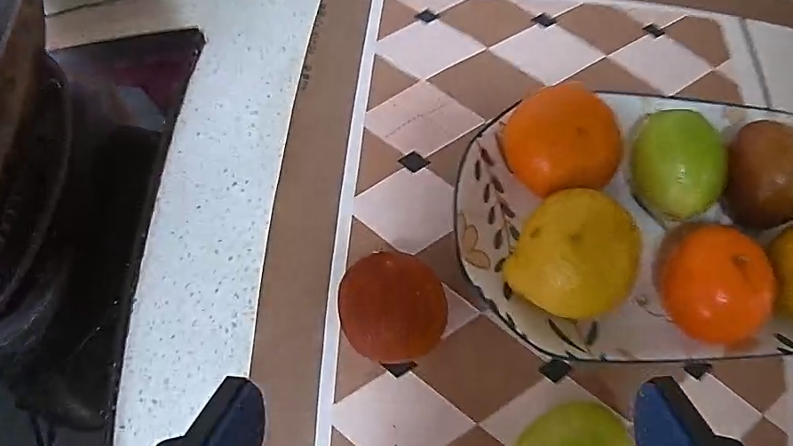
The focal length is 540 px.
Would the lemon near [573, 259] appear on the right or left if this photo were shown unmirrored? right
Pushed sideways the short way to the frame's border, which border does the lemon hit, left or right? right
